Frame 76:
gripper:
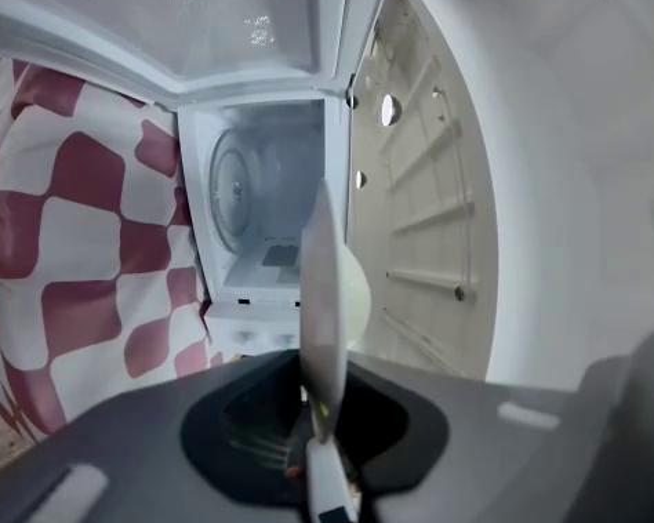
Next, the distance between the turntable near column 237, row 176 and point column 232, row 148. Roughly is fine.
6 cm.
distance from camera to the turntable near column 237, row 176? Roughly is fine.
38 cm.
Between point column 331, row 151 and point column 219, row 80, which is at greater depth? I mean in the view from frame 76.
Point column 331, row 151.
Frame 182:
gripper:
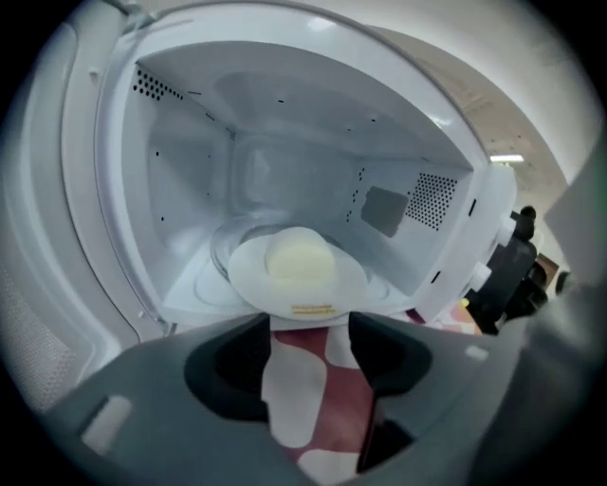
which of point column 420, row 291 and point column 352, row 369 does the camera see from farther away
Point column 420, row 291.
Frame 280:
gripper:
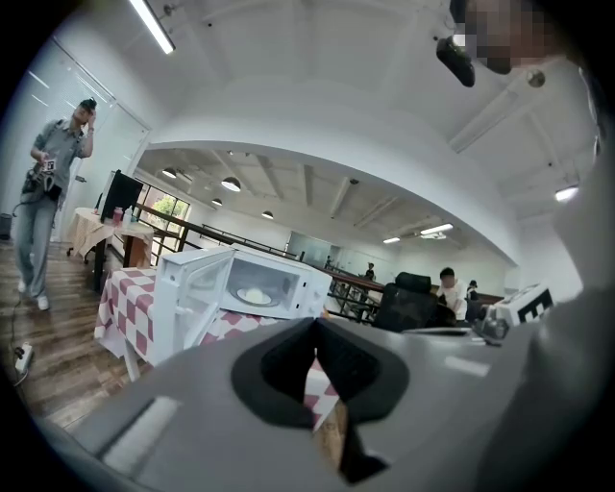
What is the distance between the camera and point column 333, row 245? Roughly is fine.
449 cm.
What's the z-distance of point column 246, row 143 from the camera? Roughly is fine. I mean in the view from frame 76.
41 cm.
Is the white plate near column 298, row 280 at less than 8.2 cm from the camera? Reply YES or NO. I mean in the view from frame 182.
NO.
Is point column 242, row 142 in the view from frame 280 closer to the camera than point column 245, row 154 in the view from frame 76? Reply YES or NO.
NO.
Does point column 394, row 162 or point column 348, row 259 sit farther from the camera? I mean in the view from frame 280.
Point column 348, row 259.
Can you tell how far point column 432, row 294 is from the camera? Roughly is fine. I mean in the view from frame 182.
15 cm.
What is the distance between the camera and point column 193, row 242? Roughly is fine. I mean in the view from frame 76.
31 cm.
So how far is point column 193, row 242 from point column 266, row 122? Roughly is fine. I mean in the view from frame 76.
32 cm.
